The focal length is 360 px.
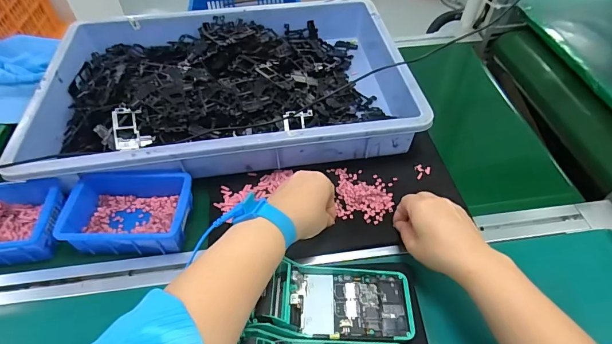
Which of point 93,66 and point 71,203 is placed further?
point 93,66

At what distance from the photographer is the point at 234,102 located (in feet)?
1.717

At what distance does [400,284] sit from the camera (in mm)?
406

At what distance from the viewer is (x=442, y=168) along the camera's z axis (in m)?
0.525

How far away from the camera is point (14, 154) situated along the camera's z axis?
459mm

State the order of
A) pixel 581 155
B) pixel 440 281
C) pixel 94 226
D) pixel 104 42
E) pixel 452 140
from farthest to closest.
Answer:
pixel 452 140 → pixel 104 42 → pixel 581 155 → pixel 94 226 → pixel 440 281

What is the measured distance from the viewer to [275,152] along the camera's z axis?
48.9 centimetres

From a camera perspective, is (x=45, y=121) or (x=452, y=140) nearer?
(x=45, y=121)

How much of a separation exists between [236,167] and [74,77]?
315 millimetres

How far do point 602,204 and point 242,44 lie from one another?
0.583 m

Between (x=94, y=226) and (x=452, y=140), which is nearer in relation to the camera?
(x=94, y=226)

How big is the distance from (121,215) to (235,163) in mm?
166

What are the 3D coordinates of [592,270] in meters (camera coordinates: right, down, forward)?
(0.365, 0.125, 0.464)

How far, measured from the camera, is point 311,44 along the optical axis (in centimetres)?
65.4

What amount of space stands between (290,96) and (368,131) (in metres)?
0.141

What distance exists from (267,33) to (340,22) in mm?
160

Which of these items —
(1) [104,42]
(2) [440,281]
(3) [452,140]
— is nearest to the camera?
(2) [440,281]

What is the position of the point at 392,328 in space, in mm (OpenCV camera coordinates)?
(89, 162, 376)

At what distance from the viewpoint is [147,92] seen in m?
0.522

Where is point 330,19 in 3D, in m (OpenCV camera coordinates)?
(0.048, -0.296, 0.704)

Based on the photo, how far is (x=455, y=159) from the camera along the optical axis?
0.980 meters

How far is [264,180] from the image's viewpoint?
1.691 feet

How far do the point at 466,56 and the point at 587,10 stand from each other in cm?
43.2
